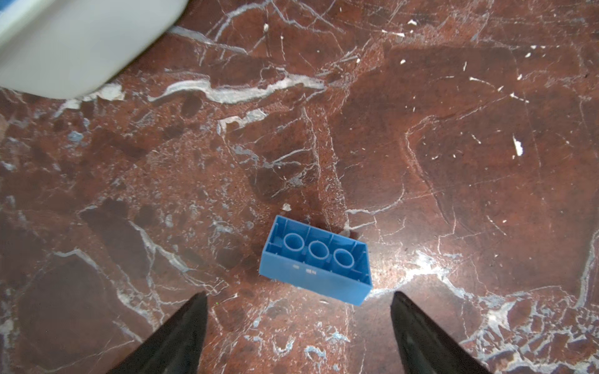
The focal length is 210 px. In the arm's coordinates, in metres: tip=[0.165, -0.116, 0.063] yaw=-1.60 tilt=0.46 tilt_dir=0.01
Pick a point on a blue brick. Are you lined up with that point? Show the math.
Blue brick: pixel (313, 259)
Where the gripper would land: (297, 280)
Gap right in the image ≈ 0.009 m
Gap up in the image ≈ 0.010 m
Image right, in the arm's axes = (cos(yaw), sin(yaw)) = (cos(-1.60), sin(-1.60)) = (-0.029, -1.000)
Image up, in the arm's axes = (-sin(yaw), cos(yaw)) = (1.000, -0.029)
Move = gap right × image right + gap up × image up = 0.009 × (-0.029, -1.000) + 0.010 × (1.000, -0.029) = (0.010, -0.009) m
New position = tip + move = (0.165, -0.116) + (0.010, -0.009) = (0.175, -0.125) m
Distance to move = √(0.010² + (-0.009)²) = 0.013 m
Lined up (within 0.02 m)? 0.013 < 0.02, so yes
